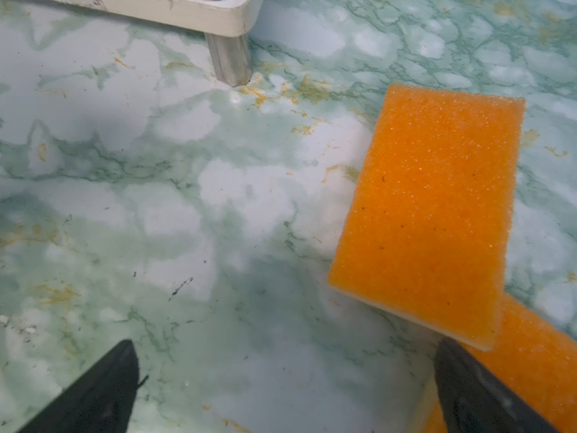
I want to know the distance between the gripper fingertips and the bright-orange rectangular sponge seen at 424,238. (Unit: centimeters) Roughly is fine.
8 cm.
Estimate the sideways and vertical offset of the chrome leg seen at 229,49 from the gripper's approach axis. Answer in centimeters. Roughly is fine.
Left: 3 cm, up: 7 cm.
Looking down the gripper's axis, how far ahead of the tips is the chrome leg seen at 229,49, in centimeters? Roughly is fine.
13 cm.
